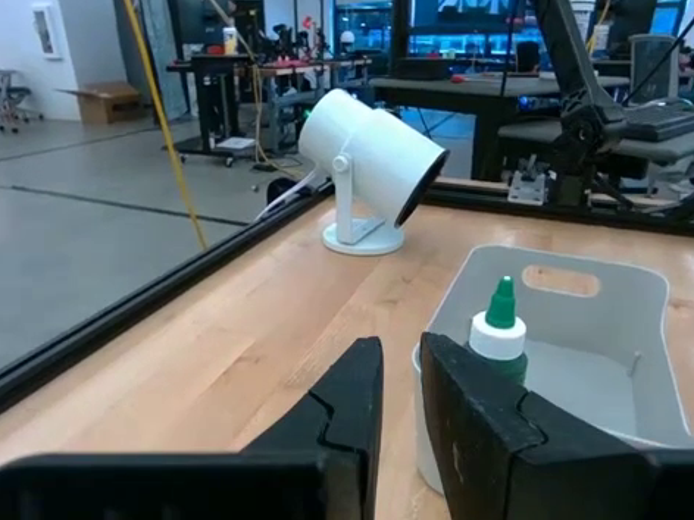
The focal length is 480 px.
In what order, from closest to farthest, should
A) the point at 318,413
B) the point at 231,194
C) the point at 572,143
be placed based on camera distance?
the point at 318,413 → the point at 572,143 → the point at 231,194

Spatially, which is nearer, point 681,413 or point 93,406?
point 681,413

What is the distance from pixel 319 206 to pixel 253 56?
318.0 cm

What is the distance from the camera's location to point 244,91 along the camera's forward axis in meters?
3.866

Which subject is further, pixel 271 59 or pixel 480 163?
pixel 271 59

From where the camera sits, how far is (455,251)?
57.6 centimetres

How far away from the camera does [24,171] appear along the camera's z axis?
12.497ft

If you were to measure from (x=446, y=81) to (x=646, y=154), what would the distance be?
1.669 ft

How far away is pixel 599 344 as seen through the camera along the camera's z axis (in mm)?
378

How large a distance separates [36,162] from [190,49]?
164.6cm

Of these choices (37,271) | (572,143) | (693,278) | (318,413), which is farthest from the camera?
(37,271)

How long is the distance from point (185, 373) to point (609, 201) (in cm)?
64.4

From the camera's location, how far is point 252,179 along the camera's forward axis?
11.360ft

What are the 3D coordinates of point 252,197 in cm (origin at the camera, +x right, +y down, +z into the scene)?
(-61.6, -40.7, 311.3)

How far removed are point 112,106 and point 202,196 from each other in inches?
104.24

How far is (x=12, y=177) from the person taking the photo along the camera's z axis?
367.5cm

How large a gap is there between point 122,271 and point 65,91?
3738 mm

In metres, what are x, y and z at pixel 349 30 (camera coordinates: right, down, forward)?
(0.020, -1.980, 4.094)

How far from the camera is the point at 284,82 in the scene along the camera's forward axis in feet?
13.597

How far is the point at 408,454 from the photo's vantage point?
0.295 meters

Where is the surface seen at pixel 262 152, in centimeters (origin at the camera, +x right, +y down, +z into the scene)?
(-63.8, -81.6, 361.2)

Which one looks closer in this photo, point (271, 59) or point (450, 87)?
point (450, 87)

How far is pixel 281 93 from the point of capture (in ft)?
13.309
